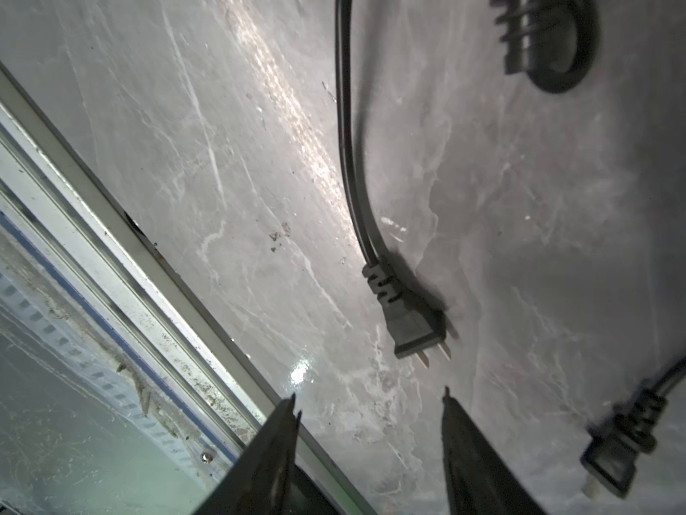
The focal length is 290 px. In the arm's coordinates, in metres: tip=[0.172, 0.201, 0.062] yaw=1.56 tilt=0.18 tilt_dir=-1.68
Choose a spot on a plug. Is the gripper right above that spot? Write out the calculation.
Plug: at (417, 321)
Going straight down, the gripper lands at: (380, 308)
Error right in the image ≈ 0.018 m
Error up in the image ≈ 0.004 m
Image right, in the arm's axes = (cos(yaw), sin(yaw)) = (cos(1.56), sin(1.56)) = (0.011, 1.000)
Image up, in the arm's axes = (-sin(yaw), cos(yaw)) = (-1.000, 0.011)
Move = error right * image right + error up * image up = 0.018 * (0.011, 1.000) + 0.004 * (-1.000, 0.011) = (-0.004, 0.018) m
New position = tip + move = (0.172, 0.201) + (-0.004, 0.018) = (0.168, 0.219) m
Length of the move = sqrt((-0.004)^2 + 0.018^2) = 0.018 m
Lined up (within 0.02 m)? 0.018 < 0.02, so yes
